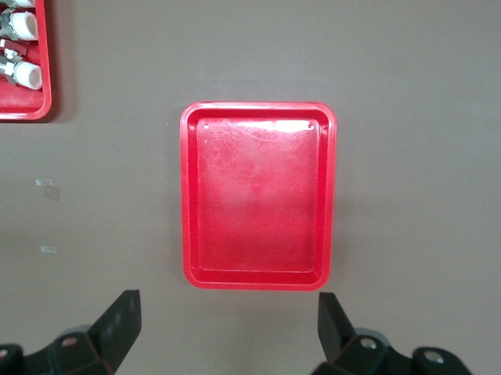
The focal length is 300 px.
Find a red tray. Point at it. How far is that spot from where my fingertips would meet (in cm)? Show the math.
Where the fingertips would meet: pixel (232, 298), depth ≈ 16.4 cm
Red tray: pixel (258, 160), depth ≈ 54.7 cm
Ahead = object depth - fingertip depth = 54.7 - 16.4 = 38.3 cm
Right of the fingertips ≈ 2.2 cm
Down from the fingertips ≈ -11.1 cm
Straight-line distance = √(ahead² + right² + down²) = √(38.3² + 2.2² + (-11.1)²) = 39.9 cm
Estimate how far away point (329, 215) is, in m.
0.53
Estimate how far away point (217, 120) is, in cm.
53.9
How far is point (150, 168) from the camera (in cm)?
55.7
